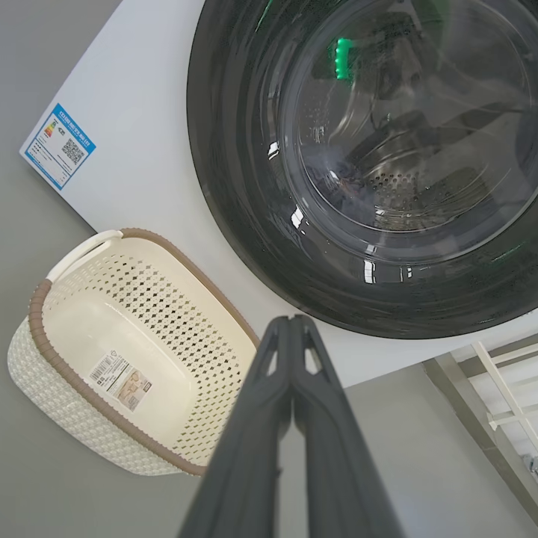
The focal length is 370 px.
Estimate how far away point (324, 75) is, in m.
0.389
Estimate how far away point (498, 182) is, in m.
0.398
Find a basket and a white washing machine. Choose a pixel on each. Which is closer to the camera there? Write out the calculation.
Basket: pixel (131, 352), depth ~ 52.2 cm
White washing machine: pixel (473, 158), depth ~ 39.8 cm
Depths: 39.8 < 52.2
Closer: white washing machine
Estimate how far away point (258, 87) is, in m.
0.368
